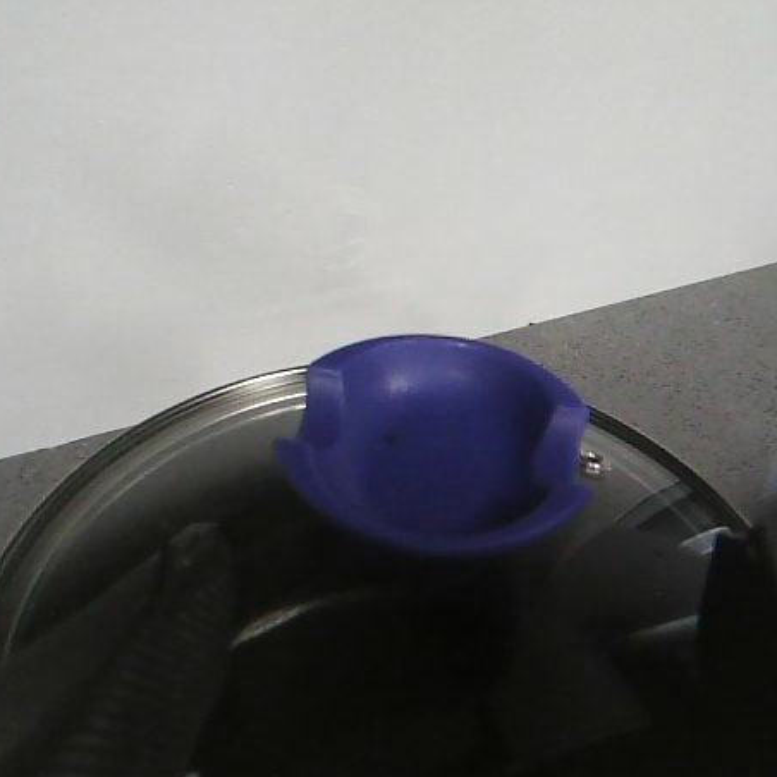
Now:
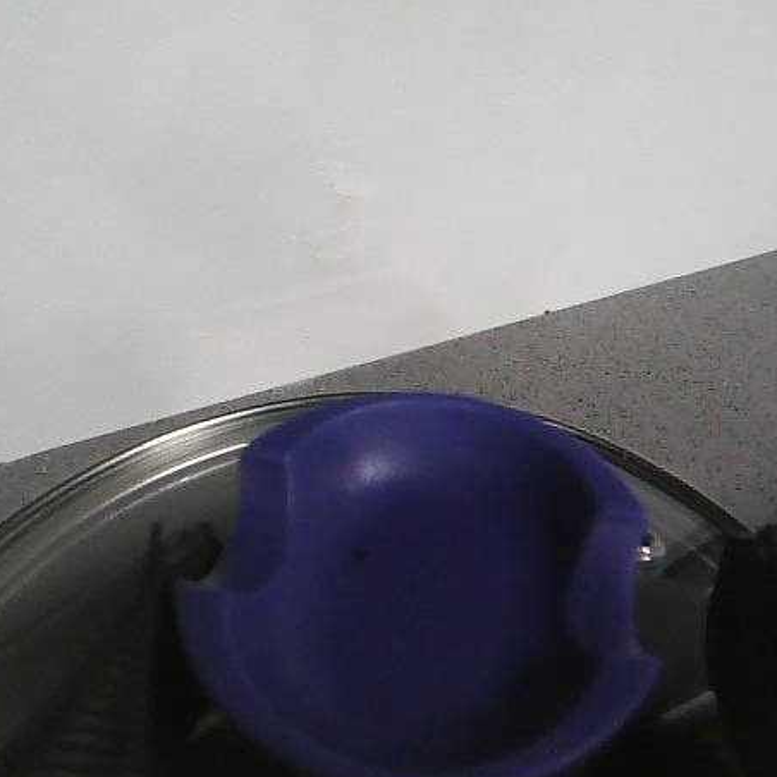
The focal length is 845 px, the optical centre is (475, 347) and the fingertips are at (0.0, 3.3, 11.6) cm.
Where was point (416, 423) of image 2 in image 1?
[428, 355]
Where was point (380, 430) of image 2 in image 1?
[403, 359]
